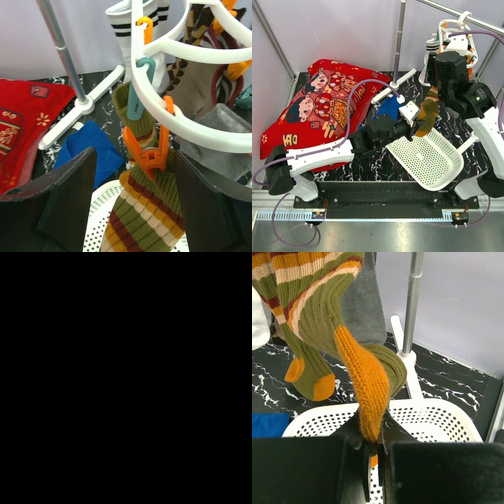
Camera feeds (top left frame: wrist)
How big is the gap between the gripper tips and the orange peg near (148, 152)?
approx. 13 mm
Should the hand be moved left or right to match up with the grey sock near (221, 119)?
right
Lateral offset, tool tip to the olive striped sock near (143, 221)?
10 mm to the right
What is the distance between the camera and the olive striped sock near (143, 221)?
approx. 194 mm
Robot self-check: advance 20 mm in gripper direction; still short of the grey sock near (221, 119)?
yes
